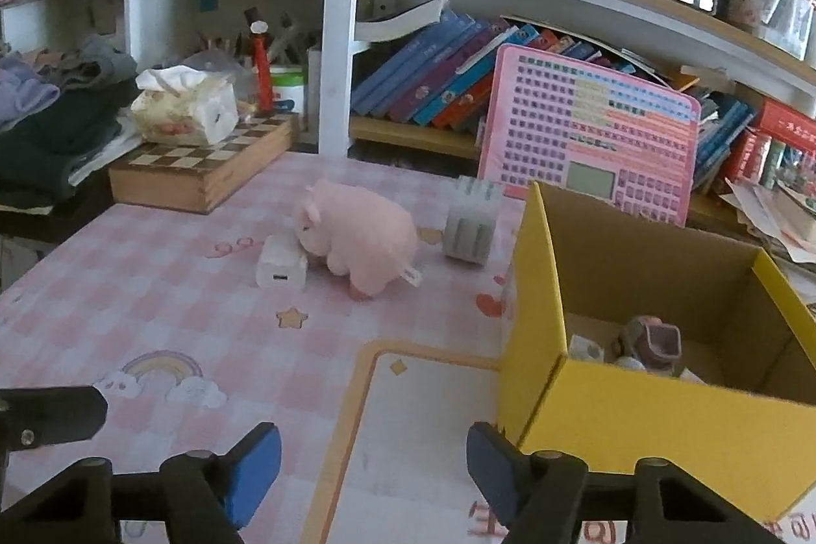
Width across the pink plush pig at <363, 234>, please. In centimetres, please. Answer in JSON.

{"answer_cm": 7.5}

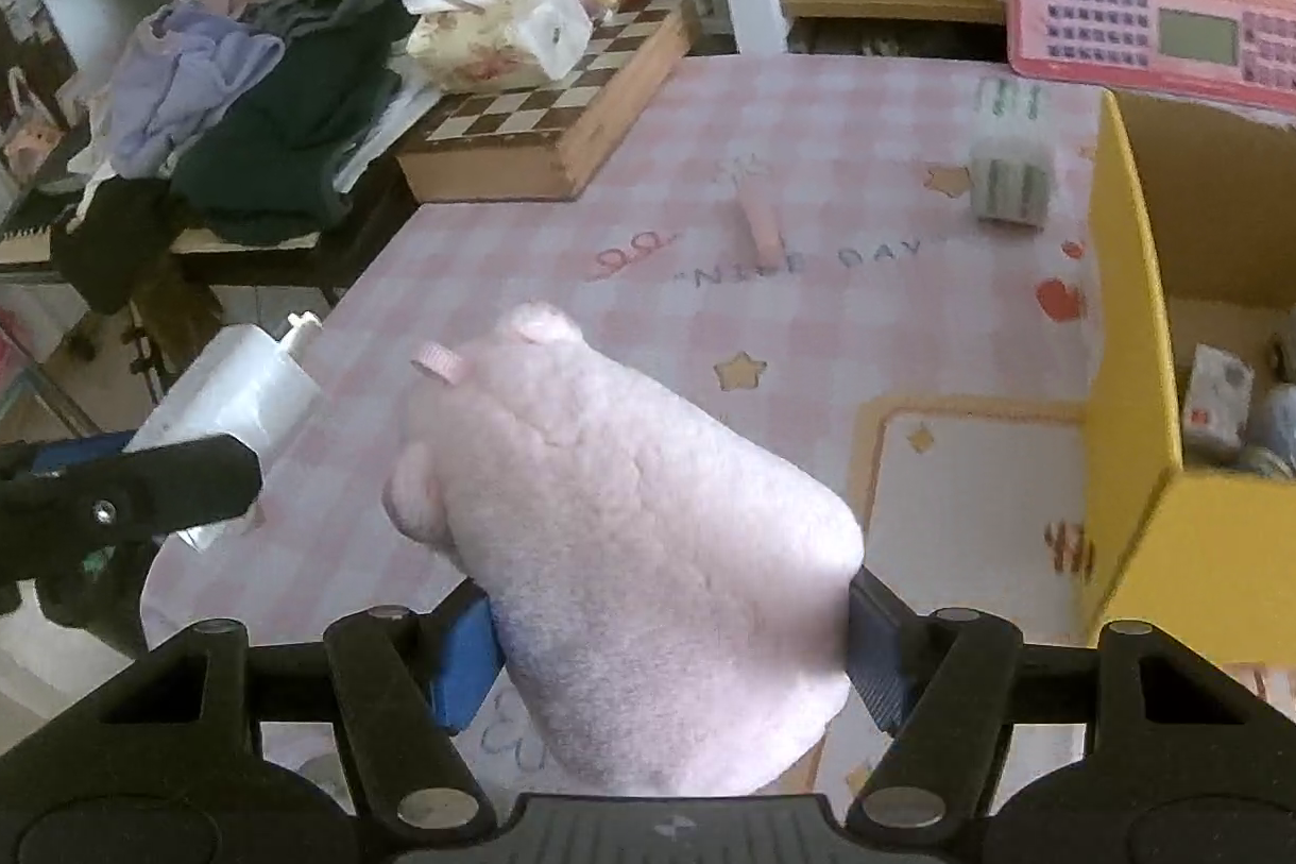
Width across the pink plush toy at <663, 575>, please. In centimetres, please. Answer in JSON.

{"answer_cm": 5.3}

